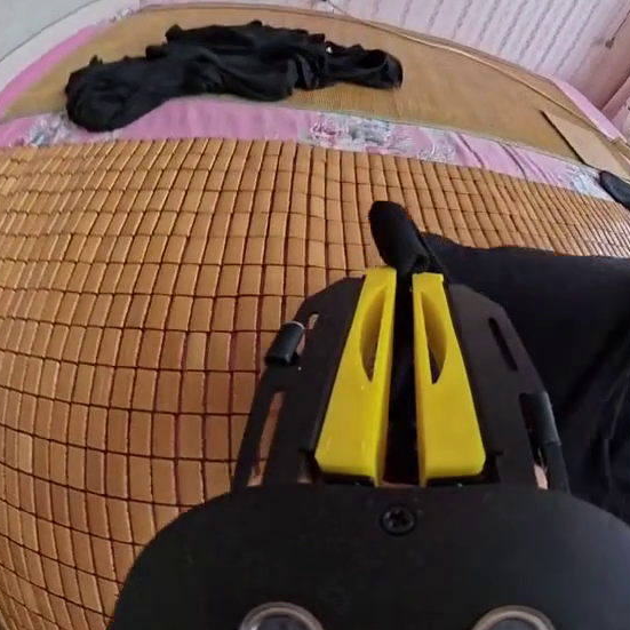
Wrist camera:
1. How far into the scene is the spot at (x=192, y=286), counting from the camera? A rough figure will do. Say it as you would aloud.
thirty-three centimetres
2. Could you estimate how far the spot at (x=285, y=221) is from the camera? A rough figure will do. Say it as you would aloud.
thirty-seven centimetres
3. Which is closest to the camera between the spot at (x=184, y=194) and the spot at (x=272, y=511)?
the spot at (x=272, y=511)
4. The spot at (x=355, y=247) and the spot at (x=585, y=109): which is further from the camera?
the spot at (x=585, y=109)
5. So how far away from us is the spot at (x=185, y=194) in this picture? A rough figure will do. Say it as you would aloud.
thirty-nine centimetres
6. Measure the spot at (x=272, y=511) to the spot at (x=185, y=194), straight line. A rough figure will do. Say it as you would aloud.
forty-one centimetres
